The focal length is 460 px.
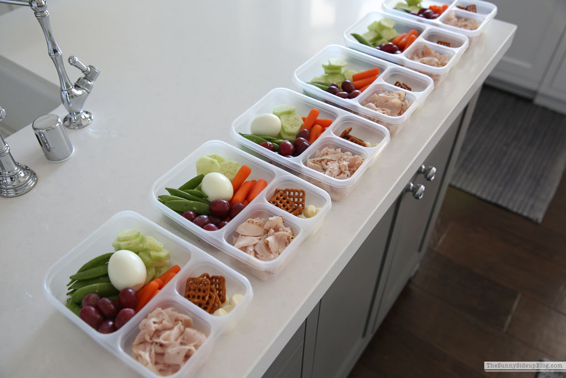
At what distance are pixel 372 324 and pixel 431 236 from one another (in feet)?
2.13

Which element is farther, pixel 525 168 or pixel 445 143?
pixel 525 168

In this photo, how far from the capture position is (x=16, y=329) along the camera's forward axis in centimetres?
73

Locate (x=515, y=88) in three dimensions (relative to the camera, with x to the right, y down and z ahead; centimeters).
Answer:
(135, -58, 267)

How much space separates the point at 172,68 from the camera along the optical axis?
1.22 metres

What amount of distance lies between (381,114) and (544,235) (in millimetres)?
1427

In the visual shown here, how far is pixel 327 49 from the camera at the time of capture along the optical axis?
3.97ft

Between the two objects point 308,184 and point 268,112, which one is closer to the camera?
point 308,184

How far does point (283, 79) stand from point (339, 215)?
0.46 meters

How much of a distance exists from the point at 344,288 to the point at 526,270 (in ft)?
3.97

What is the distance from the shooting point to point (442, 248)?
78.6 inches

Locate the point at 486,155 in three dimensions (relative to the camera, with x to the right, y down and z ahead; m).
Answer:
(1.04, -0.17, 2.34)

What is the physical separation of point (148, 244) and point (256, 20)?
903mm

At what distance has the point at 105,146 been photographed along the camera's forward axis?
1027 millimetres

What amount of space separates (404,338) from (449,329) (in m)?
0.18

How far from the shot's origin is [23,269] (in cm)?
81

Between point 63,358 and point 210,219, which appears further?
point 210,219

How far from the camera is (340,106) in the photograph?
3.51ft

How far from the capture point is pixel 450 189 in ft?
7.23

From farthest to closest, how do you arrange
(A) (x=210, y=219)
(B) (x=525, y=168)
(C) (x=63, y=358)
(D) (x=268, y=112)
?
1. (B) (x=525, y=168)
2. (D) (x=268, y=112)
3. (A) (x=210, y=219)
4. (C) (x=63, y=358)

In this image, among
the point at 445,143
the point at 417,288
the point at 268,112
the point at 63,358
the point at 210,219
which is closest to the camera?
the point at 63,358

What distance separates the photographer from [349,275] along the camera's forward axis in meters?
1.07

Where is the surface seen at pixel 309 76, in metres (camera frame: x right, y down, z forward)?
(0.07, -0.29, 1.18)
